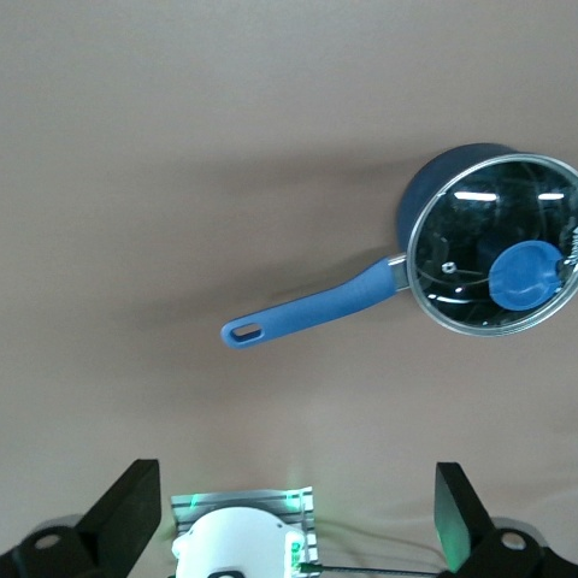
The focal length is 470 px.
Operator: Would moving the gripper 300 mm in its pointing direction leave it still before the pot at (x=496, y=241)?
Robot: nope
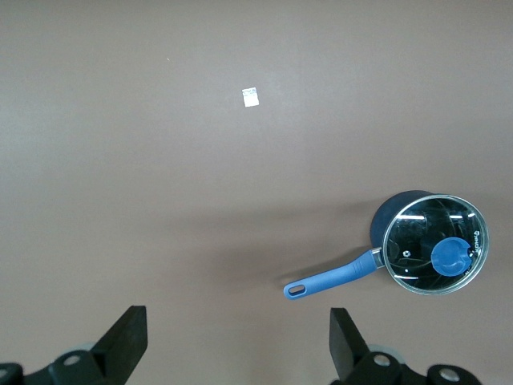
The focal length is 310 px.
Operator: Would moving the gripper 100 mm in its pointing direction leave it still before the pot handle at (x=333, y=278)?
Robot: yep
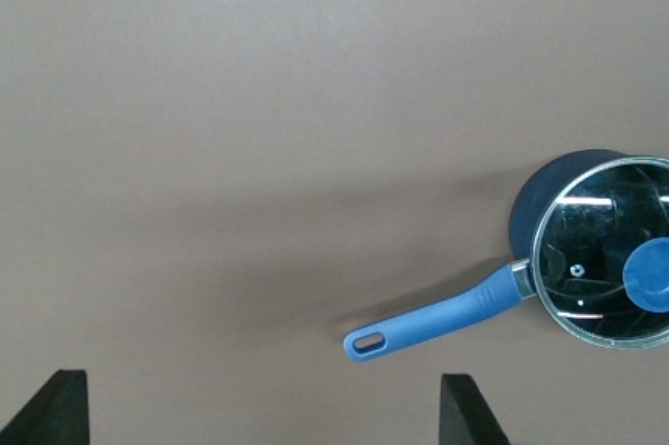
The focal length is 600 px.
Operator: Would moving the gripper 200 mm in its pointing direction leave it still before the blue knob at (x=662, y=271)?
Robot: yep
